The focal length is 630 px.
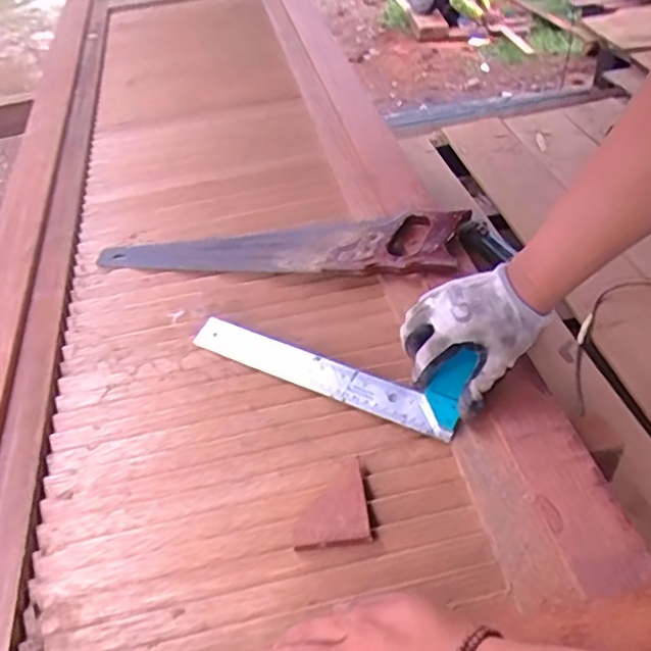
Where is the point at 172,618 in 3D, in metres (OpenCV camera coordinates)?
(-0.119, 0.229, 0.495)

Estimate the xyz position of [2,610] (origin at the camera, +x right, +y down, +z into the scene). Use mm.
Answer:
(-254, 224, 499)

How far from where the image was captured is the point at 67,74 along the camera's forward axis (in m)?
1.298

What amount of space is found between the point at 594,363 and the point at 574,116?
103.1cm

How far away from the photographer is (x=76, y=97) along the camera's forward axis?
118.6cm

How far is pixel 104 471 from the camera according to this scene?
59.5 centimetres

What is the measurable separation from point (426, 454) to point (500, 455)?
0.220 ft

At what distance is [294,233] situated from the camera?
0.823m

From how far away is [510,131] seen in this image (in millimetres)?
1927

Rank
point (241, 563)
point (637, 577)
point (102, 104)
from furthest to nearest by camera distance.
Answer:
1. point (102, 104)
2. point (241, 563)
3. point (637, 577)

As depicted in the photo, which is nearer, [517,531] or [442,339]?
[517,531]

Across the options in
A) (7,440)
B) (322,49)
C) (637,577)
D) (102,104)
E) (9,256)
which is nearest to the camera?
(637,577)

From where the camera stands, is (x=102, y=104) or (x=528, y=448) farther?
(x=102, y=104)

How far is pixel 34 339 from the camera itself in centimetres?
68.4

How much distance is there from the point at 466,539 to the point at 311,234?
0.437 meters

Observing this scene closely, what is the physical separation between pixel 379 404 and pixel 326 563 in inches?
6.33

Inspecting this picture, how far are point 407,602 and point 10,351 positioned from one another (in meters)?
0.506

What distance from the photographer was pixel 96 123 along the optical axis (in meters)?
1.098

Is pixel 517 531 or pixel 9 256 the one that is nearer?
pixel 517 531

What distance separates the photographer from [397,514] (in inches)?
21.44

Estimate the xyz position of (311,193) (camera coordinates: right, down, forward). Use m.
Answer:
(-0.020, -0.188, 0.901)

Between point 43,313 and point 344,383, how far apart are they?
348mm

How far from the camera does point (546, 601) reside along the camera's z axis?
47.1 centimetres
